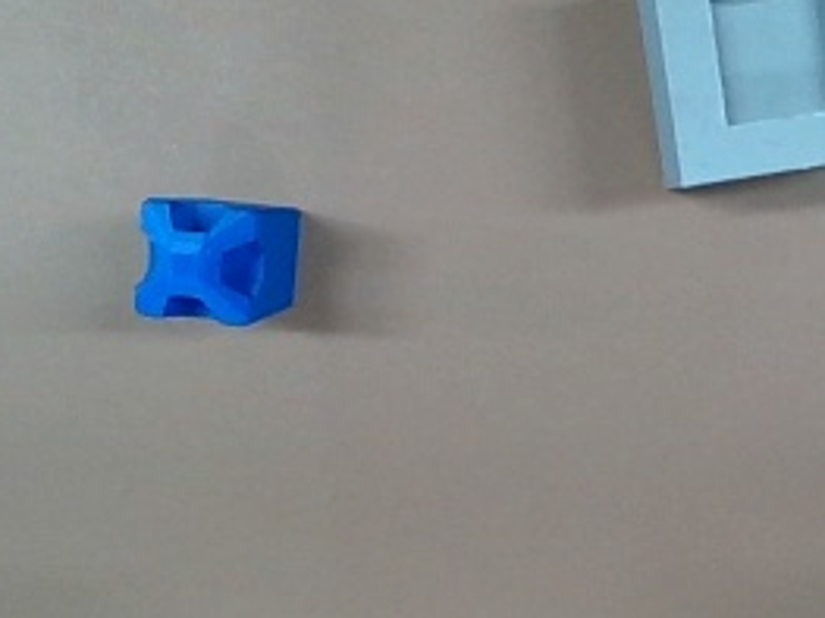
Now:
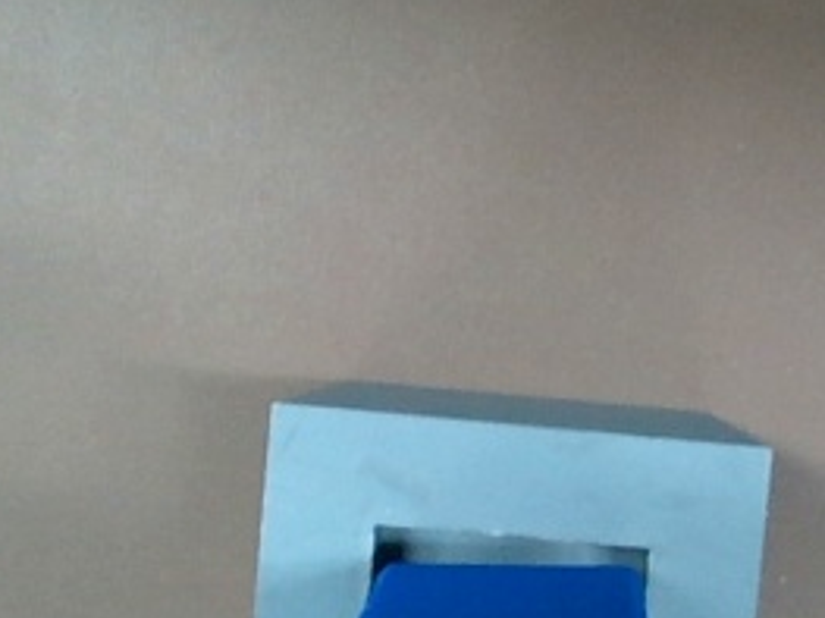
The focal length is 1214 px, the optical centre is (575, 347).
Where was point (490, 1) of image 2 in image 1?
out of view
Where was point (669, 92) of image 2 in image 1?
out of view
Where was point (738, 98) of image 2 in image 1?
out of view
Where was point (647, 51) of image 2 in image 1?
out of view
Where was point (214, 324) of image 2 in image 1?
out of view
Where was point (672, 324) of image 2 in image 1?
out of view
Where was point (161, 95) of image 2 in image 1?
out of view
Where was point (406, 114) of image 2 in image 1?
out of view
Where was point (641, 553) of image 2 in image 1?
out of view
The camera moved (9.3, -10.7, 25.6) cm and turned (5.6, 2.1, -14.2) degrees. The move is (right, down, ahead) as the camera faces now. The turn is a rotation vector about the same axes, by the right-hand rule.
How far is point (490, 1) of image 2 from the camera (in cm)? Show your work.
Match in image 1: out of view, so can't triangulate
Depth by eye ≈ 29.0 cm
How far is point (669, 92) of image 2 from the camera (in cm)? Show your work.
Match in image 1: out of view, so can't triangulate
Depth by eye ≈ 29.3 cm
